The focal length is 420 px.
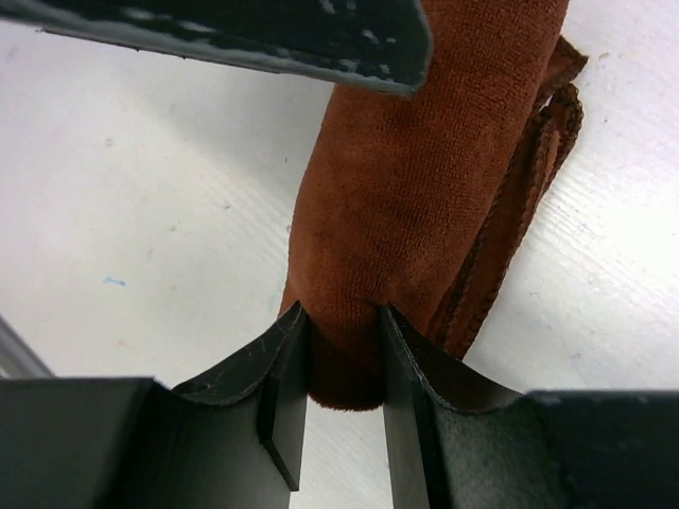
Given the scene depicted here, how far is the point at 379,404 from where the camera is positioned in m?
0.134

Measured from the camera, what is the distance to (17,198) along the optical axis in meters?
0.263

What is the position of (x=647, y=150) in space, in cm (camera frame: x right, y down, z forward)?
(11.4, -4.2, 15.7)

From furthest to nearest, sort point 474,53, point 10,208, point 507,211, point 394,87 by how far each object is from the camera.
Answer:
point 10,208, point 507,211, point 474,53, point 394,87

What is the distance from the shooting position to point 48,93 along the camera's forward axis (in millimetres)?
247

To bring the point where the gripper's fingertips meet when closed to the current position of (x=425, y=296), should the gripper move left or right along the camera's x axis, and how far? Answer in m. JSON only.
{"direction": "right", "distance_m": 0.027}

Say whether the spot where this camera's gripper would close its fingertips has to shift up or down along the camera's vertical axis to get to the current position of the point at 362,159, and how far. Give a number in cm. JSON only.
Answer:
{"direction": "up", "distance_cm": 4.7}

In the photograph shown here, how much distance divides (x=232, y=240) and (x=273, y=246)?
2.3cm

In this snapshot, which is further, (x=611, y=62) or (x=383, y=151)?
(x=611, y=62)

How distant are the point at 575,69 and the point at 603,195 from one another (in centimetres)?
5.0

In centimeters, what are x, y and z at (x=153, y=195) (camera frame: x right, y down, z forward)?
(-10.8, -3.6, 22.9)

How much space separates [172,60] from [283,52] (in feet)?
0.610

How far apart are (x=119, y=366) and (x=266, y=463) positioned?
8.56 inches

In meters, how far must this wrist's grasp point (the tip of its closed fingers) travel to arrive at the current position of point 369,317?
0.024

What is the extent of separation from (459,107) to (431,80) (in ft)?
0.038

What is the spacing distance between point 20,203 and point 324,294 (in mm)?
248

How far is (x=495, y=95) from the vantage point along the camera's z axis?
12.1 centimetres

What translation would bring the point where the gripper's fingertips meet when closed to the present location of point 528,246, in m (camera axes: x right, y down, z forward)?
(0.076, -0.024, 0.023)

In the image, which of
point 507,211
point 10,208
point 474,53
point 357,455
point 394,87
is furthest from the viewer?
point 10,208

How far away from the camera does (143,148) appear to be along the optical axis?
0.229 m

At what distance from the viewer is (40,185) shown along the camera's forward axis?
0.837ft

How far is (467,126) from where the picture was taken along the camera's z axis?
121 mm

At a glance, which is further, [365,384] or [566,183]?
[566,183]

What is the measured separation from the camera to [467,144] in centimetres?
12.2

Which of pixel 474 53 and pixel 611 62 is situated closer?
pixel 474 53

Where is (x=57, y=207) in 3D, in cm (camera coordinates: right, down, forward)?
(-17.8, -3.3, 25.2)

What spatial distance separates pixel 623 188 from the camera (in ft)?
0.526
